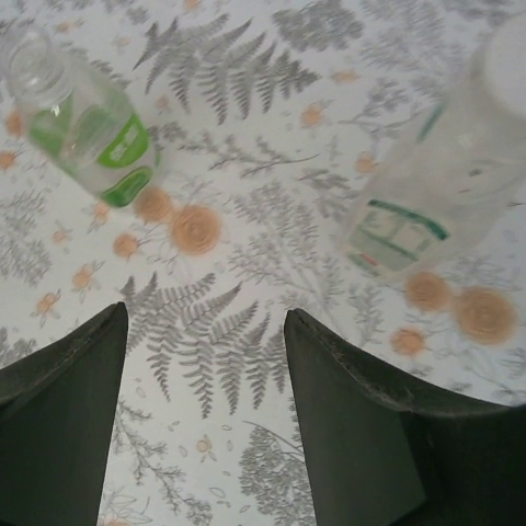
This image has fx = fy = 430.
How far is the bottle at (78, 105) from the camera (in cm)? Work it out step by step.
Physical span ≈ 5.6 cm
Edges: (40, 149), (105, 75)
Apparent span = √((105 − 40)² + (149 − 75)²) = 98 px
Depth = focal length × physical span / apparent span = 430 × 5.6 / 98 = 24.6 cm
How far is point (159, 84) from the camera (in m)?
0.369
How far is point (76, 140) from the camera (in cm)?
24.0
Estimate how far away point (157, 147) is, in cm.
35.7
